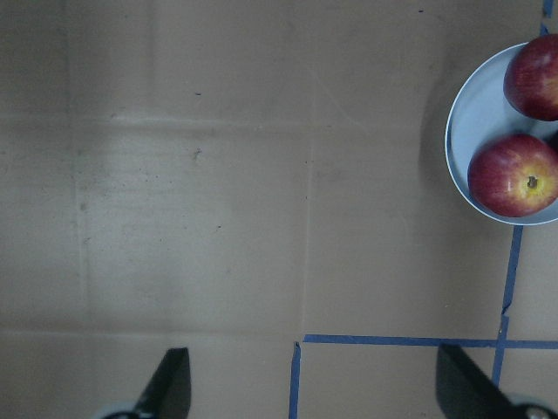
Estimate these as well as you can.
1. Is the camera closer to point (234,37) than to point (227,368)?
yes
